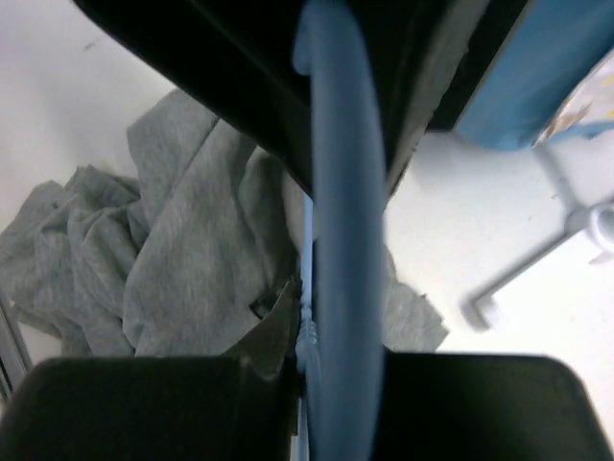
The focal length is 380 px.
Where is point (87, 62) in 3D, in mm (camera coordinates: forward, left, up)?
(315, 189, 144)

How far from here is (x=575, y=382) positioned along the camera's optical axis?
0.03m

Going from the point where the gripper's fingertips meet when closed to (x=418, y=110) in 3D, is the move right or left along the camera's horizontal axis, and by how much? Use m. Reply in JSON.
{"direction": "right", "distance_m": 0.018}

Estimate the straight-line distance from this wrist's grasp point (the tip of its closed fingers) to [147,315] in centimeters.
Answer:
9.6

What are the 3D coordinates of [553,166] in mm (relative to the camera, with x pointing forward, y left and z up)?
(414, -268, 74)

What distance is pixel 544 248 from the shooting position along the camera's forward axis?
0.38 meters

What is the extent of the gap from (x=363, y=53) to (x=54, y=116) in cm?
32.8

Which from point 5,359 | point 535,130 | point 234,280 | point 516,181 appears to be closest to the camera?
point 234,280

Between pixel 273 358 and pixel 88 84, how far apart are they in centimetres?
32.8

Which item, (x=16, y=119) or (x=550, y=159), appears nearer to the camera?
(x=16, y=119)

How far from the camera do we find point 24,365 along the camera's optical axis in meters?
0.24

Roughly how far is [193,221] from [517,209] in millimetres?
331

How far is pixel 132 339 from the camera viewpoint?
205 mm

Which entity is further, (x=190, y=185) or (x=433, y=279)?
(x=433, y=279)

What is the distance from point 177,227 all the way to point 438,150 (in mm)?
284

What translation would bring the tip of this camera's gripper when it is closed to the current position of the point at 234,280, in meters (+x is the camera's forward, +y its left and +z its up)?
(0.048, 0.038, -0.002)

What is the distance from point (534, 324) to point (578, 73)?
22.3cm

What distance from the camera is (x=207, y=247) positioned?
196 millimetres

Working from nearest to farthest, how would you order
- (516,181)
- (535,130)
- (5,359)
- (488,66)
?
(488,66), (5,359), (535,130), (516,181)

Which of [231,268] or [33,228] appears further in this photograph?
[33,228]

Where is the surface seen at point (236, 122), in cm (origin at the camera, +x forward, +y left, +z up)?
(8.0, 1.6, 2.3)

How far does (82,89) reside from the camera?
307mm

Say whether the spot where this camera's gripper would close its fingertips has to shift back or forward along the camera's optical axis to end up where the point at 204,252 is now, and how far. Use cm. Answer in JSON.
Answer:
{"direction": "forward", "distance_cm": 4.7}

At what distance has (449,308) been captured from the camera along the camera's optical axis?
1.089 feet

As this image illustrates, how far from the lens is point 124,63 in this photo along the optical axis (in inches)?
12.69

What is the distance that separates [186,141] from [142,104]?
13.2 cm

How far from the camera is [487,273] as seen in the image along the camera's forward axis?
35.3 centimetres
